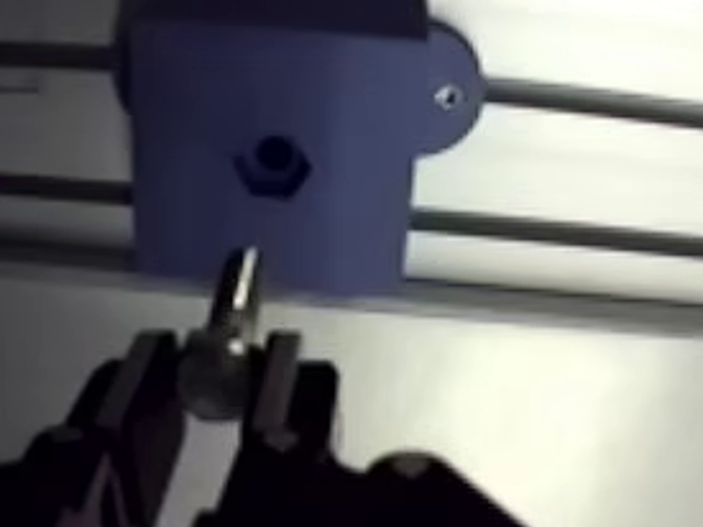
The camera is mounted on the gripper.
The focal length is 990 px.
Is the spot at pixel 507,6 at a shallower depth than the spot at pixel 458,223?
Yes.

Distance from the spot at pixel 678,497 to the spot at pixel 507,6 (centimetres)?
About 22 centimetres.

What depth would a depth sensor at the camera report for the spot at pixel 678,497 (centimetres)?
The spot at pixel 678,497 sits about 39 centimetres away.

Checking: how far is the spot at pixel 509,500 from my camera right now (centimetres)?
Estimated at 39 centimetres.

